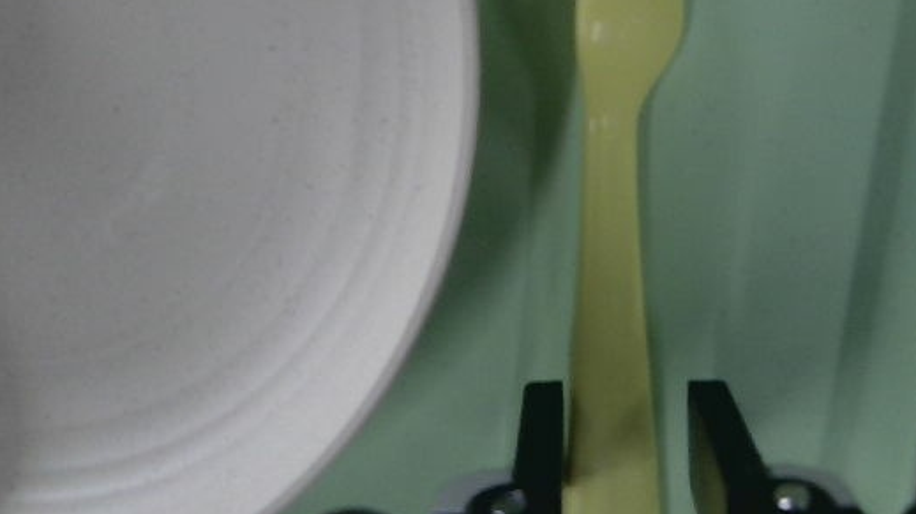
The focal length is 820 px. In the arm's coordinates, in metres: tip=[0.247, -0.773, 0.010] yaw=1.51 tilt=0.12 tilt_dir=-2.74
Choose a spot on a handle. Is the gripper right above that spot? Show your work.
Handle: pixel (620, 437)
Spot straight below the gripper: (625, 431)
Gap right in the picture ~ -0.001 m
Gap up in the picture ~ -0.001 m
Picture right, in the arm's axes = (cos(yaw), sin(yaw)) = (cos(1.51), sin(1.51)) = (0.061, 0.998)
Picture up, in the arm's axes = (-sin(yaw), cos(yaw)) = (-0.998, 0.061)
Move = gap right * picture right + gap up * picture up = -0.001 * (0.061, 0.998) + (-0.001) * (-0.998, 0.061) = (0.001, -0.001) m
Goal = tip + move = (0.247, -0.773) + (0.001, -0.001) = (0.248, -0.774) m
Length of the move = sqrt(0.001**2 + (-0.001)**2) = 0.001 m
Lined up (within 0.02 m)? 0.001 < 0.02, so yes
